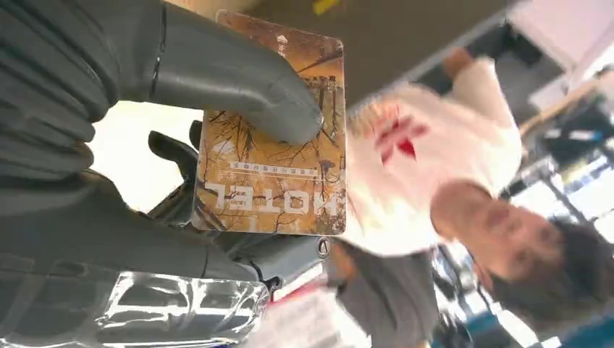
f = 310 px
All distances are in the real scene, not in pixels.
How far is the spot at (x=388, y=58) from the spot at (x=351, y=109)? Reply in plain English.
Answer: Best guess: 4.6 cm.
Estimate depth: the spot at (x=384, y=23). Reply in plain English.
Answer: Estimated at 23.9 cm.
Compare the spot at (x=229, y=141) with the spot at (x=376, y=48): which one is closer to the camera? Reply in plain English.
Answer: The spot at (x=229, y=141) is in front.
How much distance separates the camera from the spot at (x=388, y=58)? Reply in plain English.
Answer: Depth: 22.0 cm.
